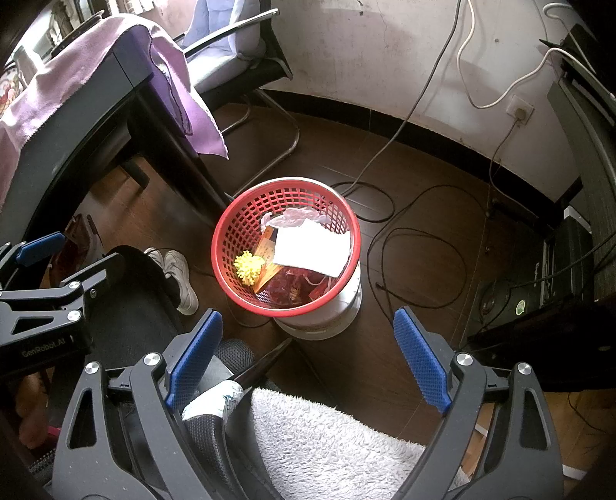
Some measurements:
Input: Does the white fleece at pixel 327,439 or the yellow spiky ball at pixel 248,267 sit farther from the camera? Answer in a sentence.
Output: Of the white fleece at pixel 327,439 and the yellow spiky ball at pixel 248,267, the more distant from the viewpoint is the yellow spiky ball.
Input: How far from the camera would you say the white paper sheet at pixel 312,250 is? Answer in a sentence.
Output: The z-distance from the camera to the white paper sheet at pixel 312,250 is 32.2 cm.
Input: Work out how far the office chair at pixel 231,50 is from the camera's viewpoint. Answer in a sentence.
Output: Measured from the camera, the office chair at pixel 231,50 is 46.2 cm away.
